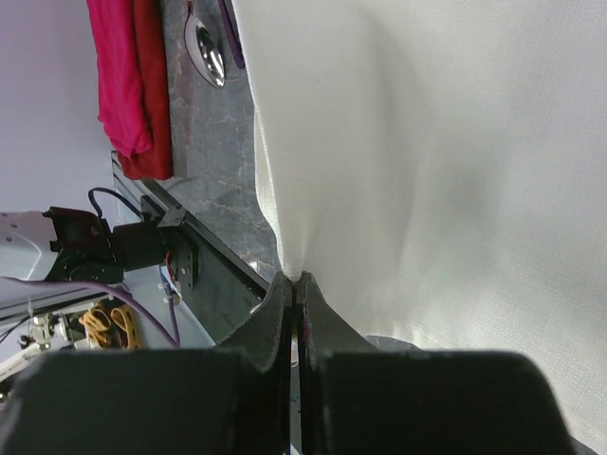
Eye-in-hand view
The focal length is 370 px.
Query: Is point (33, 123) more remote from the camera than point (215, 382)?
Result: Yes
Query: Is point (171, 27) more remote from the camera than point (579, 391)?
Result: Yes
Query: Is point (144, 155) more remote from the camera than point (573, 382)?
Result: Yes
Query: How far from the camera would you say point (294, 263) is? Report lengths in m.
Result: 0.148 meters
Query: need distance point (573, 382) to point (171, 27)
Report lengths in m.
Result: 0.445 meters
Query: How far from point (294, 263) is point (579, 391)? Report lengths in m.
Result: 0.124 meters
